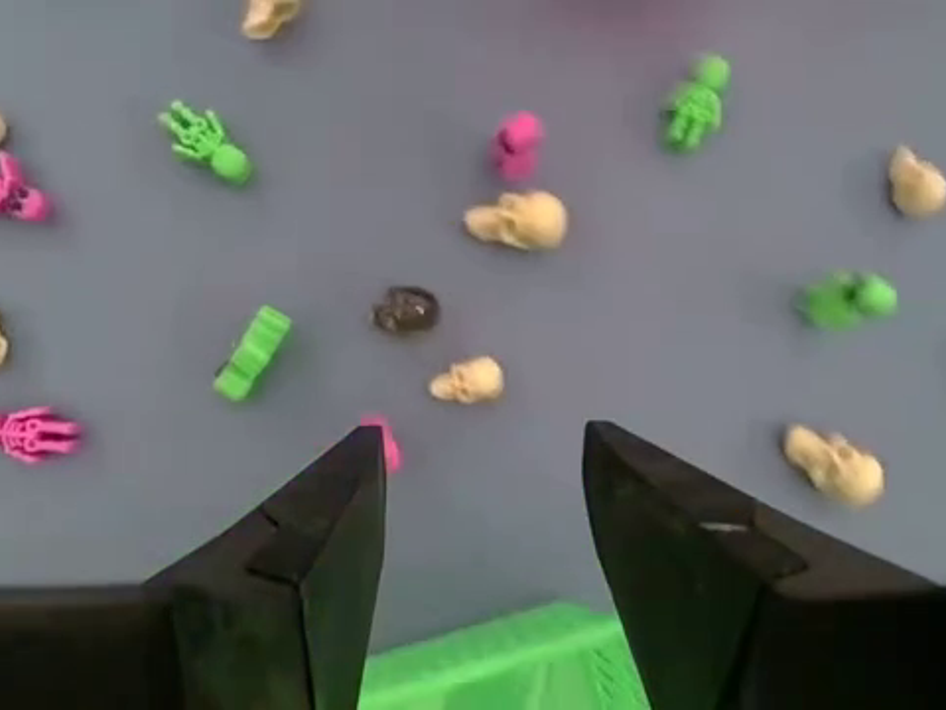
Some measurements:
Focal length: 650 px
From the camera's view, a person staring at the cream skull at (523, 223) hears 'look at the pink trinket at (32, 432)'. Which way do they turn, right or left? left
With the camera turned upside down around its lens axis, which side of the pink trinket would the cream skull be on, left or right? left
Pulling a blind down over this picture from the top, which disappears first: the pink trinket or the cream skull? the cream skull
